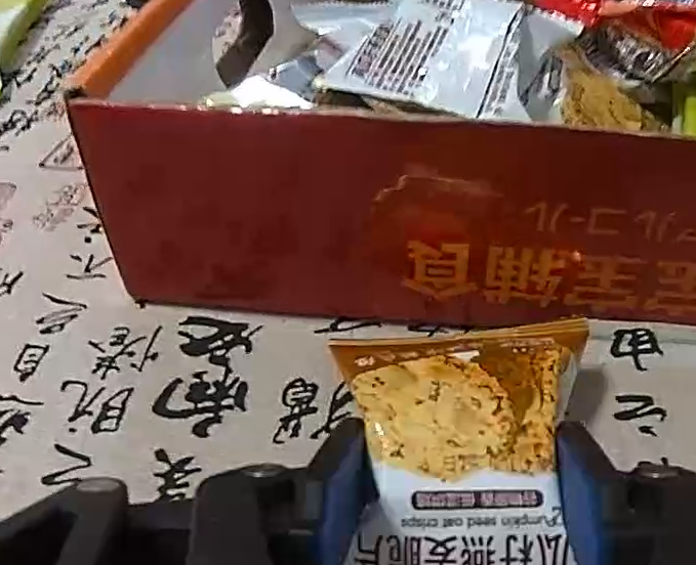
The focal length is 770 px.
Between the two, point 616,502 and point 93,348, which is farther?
point 93,348

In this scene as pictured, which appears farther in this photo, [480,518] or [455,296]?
[455,296]

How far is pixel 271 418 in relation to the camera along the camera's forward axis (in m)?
0.196

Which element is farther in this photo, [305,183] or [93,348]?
[93,348]

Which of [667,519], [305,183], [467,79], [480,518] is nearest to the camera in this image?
[667,519]

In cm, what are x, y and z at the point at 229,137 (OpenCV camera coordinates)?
(-2.9, -3.4, 18.0)

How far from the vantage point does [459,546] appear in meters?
0.138

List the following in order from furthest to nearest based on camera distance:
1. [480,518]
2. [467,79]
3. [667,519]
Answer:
[467,79], [480,518], [667,519]

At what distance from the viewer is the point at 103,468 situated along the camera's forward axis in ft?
0.606

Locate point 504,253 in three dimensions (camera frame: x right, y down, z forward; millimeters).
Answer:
(39, -7, 191)

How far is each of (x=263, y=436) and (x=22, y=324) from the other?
0.092 m

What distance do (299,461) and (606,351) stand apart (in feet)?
0.292

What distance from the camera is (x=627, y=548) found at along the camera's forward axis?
91 millimetres

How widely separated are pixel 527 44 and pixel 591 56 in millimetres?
78

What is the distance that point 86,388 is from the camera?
0.205 metres

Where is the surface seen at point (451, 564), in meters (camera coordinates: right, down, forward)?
(0.018, 0.054, 0.138)

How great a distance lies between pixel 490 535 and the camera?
0.137 meters

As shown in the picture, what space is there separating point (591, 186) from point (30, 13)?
0.366m

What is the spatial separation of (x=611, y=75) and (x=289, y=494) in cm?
24.3

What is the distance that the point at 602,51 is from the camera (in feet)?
0.958

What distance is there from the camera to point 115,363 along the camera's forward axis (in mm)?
212

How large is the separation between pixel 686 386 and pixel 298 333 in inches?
4.29

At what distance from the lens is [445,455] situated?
144mm
